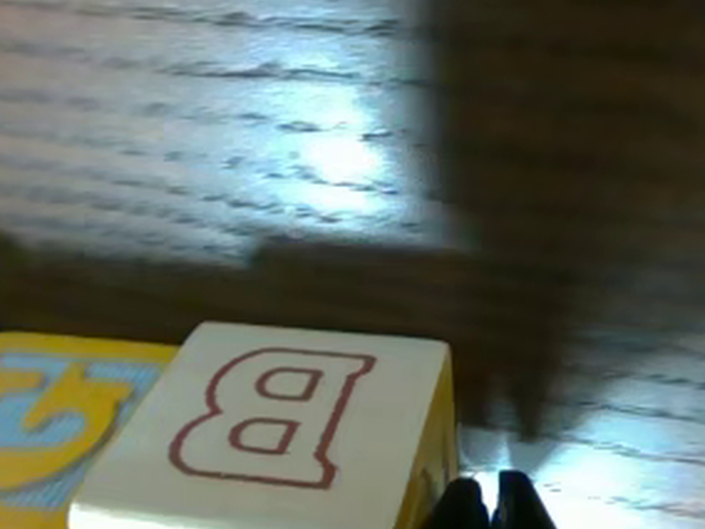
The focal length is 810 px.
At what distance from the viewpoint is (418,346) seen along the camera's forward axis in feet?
0.299

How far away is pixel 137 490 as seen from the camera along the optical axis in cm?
8.3

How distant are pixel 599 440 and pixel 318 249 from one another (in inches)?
1.59

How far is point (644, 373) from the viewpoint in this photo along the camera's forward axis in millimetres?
87

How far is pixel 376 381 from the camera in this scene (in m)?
0.089

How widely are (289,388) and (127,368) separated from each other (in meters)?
0.023

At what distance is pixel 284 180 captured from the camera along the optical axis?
3.41 inches

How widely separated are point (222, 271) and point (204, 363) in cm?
1.1

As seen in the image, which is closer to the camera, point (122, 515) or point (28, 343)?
point (122, 515)

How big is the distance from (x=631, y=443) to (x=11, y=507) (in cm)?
6.8

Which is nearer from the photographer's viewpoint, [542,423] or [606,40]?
[606,40]

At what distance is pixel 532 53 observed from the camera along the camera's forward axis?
72 mm

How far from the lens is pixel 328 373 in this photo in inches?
3.58

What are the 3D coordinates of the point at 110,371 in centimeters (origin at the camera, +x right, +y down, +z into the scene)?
(-2.8, 1.3, 10.3)

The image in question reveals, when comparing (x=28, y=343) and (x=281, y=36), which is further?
(x=28, y=343)

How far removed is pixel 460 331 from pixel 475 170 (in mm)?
20

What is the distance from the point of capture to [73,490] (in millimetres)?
91

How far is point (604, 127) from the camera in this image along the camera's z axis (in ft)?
0.241

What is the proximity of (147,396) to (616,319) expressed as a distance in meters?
0.052

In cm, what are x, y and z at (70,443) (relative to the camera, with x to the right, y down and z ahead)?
(-3.1, 2.0, 9.6)

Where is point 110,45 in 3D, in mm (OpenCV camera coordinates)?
(-24, -22, 84)
